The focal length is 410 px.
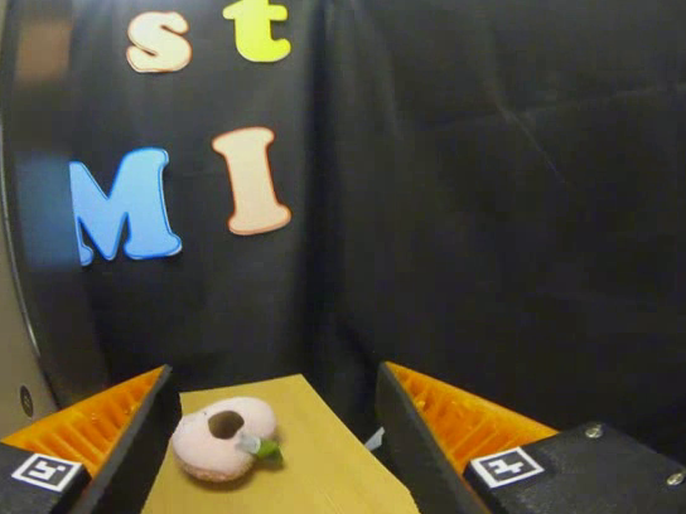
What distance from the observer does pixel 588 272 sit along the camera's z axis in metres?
0.60

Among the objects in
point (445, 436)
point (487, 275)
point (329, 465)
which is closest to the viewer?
point (445, 436)

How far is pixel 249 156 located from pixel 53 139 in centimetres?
56.8

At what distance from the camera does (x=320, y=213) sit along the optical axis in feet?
3.53

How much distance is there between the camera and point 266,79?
102.9 centimetres

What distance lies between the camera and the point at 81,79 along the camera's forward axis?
821mm

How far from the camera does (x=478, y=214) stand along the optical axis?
2.498 feet

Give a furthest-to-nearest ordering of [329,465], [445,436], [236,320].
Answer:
[236,320] → [329,465] → [445,436]

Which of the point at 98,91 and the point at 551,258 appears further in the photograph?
the point at 98,91

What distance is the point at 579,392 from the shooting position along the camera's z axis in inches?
24.27

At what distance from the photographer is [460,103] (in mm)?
750

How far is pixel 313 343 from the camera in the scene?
3.590 ft

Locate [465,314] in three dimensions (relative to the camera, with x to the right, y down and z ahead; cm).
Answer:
(25.6, 14.0, 80.8)

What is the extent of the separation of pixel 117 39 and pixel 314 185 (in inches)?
30.34

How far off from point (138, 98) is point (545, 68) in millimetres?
974

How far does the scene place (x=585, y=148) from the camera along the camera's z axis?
0.56m

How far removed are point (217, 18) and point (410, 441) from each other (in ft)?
4.32

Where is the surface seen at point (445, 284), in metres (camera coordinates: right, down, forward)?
(0.219, 0.070, 0.843)

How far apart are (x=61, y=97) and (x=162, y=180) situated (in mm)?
413

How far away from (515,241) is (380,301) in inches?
15.63

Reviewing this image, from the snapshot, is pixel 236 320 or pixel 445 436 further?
pixel 236 320

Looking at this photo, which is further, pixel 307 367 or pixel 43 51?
pixel 307 367

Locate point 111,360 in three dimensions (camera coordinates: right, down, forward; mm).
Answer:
(-535, 310, 833)
